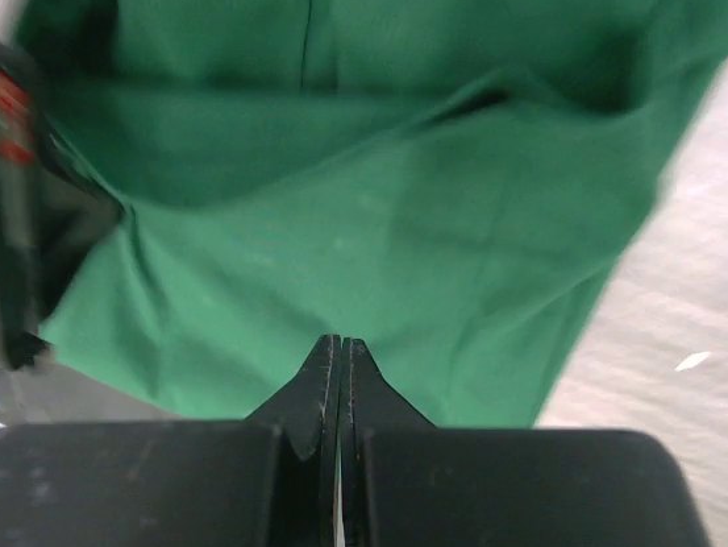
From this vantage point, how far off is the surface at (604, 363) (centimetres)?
20.9 centimetres.
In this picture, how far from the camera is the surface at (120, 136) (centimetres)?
20.6 centimetres.
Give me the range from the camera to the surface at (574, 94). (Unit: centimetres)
17.1 centimetres.
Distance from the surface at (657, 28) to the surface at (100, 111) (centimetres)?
19.6 centimetres.
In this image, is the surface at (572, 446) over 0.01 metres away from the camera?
Yes.
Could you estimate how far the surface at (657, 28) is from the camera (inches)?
6.0 inches.
